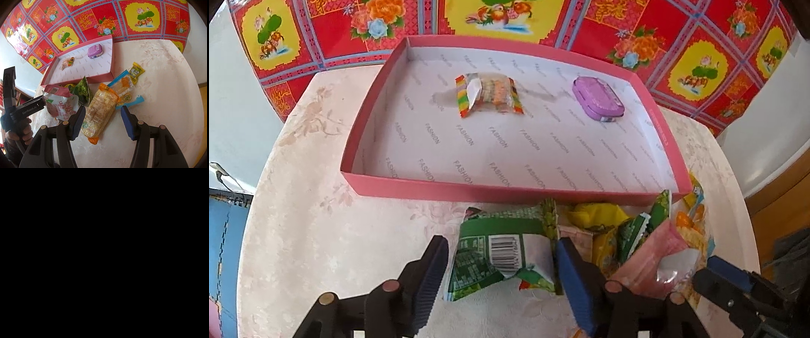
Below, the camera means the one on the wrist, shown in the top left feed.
Ignore everything else; how wide is the long orange-ended rice cracker pack at pixel [99, 113]?
[a] 27mm [b] 40mm [c] 18mm
[b] 40mm
From the camera, how far is the pink pouch at pixel [59, 102]?
[a] 120mm [b] 192mm
[a] 120mm
